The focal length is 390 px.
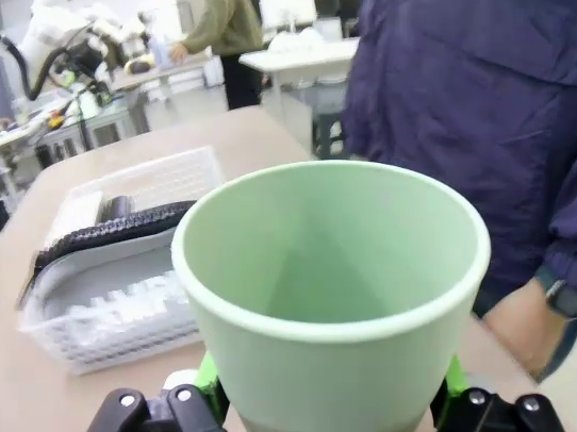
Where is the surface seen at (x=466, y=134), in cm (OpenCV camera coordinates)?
(17.1, -7.9, 34.2)

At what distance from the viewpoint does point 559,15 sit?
231mm

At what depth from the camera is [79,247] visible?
0.287 metres

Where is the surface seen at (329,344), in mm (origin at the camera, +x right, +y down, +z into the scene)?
(6, 20, 59)

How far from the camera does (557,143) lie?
0.265 metres

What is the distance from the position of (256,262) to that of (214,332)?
0.048m

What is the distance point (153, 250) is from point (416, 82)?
0.315 meters

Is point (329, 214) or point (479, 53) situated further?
point (479, 53)

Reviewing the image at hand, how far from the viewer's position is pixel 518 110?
0.942 feet

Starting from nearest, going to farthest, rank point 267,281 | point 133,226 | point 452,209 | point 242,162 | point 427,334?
point 427,334 < point 452,209 < point 267,281 < point 133,226 < point 242,162

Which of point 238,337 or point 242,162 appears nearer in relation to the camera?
point 238,337

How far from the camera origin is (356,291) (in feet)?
0.431

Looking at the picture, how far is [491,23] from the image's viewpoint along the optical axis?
28.7cm

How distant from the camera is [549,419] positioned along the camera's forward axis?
0.237ft

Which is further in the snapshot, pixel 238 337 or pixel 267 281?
pixel 267 281

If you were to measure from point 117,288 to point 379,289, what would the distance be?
0.261 meters

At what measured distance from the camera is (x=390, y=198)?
0.109 meters

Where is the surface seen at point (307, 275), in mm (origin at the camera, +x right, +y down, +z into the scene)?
(6, 20, 130)

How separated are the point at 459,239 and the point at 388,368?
1.62 inches

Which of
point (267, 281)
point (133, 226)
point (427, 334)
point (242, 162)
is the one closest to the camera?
point (427, 334)

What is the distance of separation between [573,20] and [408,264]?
282 millimetres

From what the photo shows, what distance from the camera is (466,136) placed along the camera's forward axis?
13.47 inches

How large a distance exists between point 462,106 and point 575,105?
0.117 metres
